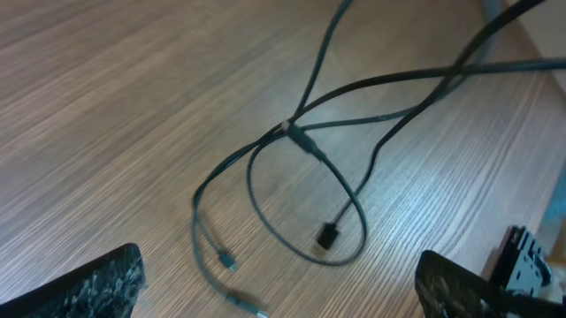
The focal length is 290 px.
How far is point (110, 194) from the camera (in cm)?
27.3
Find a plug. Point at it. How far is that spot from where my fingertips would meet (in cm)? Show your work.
Where the fingertips would meet: pixel (280, 261), depth ≈ 9.5 cm
Plug: pixel (329, 233), depth ≈ 35.9 cm
Ahead = object depth - fingertip depth = 35.9 - 9.5 = 26.4 cm
Right of the fingertips ≈ 5.8 cm
Down from the fingertips ≈ 5.9 cm
Straight-line distance = sqrt(ahead^2 + right^2 + down^2) = sqrt(26.4^2 + 5.8^2 + 5.9^2) = 27.7 cm
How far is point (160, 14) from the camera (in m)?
0.318
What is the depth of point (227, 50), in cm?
34.3
